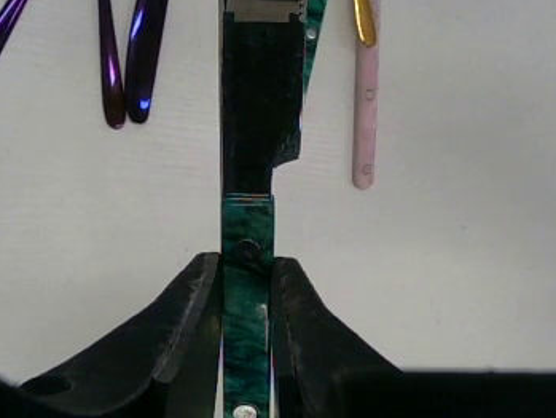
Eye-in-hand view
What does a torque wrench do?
It tightens a fastener to a chosen torque.
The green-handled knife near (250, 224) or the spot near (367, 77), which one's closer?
The nearer one is the green-handled knife.
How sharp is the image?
Slightly soft and grainy
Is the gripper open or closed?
The gripper is closed around a handle.
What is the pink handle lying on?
A white surface
